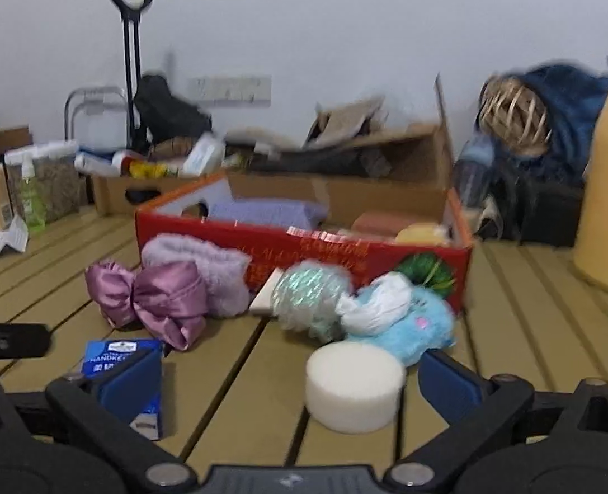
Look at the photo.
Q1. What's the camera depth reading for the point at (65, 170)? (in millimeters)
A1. 626 millimeters

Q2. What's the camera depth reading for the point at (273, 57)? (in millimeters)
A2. 1085 millimeters

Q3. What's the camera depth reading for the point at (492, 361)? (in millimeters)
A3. 296 millimeters

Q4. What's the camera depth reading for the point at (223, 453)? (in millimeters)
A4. 213 millimeters

